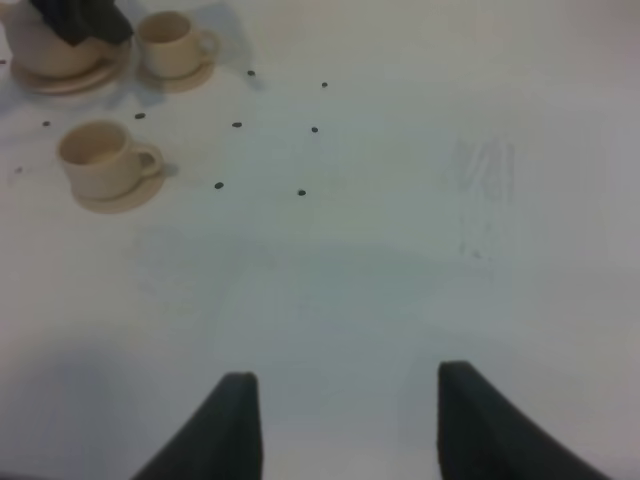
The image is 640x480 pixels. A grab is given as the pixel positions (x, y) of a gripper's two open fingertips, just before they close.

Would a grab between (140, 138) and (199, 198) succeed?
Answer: No

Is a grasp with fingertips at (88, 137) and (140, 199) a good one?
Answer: Yes

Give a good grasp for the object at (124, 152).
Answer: [[49, 192], [144, 140]]

